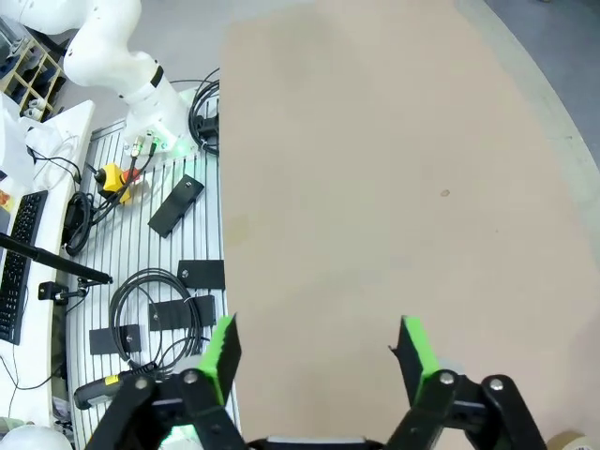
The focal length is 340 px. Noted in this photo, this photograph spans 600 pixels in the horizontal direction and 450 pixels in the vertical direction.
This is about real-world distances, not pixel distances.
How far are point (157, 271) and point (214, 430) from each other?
651mm

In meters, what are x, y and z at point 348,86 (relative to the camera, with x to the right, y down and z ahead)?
(0.090, -0.278, 0.587)

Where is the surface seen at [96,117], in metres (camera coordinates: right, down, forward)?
(-1.484, -0.848, 2.021)

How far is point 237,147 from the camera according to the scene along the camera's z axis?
0.581 metres

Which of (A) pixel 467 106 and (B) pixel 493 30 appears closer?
(A) pixel 467 106

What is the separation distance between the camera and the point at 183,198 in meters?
0.723

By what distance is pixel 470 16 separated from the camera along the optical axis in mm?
1764

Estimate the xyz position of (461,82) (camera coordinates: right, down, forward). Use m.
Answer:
(0.310, -0.291, 0.548)

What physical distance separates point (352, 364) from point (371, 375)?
3.1 centimetres

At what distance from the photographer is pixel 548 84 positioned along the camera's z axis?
58.34 inches

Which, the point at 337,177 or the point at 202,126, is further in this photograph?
the point at 202,126

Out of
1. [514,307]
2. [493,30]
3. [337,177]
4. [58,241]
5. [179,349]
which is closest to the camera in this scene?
[514,307]

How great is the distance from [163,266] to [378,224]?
18.51 inches

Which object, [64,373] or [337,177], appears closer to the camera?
[337,177]

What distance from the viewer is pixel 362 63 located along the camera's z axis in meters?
0.605

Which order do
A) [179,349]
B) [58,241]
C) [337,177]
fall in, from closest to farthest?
[337,177]
[179,349]
[58,241]

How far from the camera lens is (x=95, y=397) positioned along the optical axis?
57.0 cm

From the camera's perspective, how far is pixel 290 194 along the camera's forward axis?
0.528 metres

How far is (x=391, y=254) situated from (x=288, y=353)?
201 mm

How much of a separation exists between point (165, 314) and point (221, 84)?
494mm

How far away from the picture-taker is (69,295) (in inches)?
25.44

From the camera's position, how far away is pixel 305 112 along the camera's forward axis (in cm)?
58.1

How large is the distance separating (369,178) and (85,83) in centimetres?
54.4
